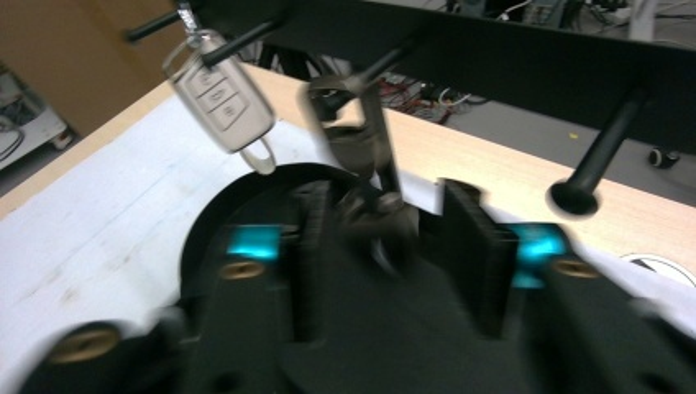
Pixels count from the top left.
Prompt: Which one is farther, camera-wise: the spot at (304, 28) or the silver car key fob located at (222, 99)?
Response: The silver car key fob located at (222, 99).

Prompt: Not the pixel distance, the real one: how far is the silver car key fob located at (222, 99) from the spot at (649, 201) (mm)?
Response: 325 millimetres.

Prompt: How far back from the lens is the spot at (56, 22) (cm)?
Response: 123.3 centimetres.

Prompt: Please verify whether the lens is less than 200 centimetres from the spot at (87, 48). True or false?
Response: True.

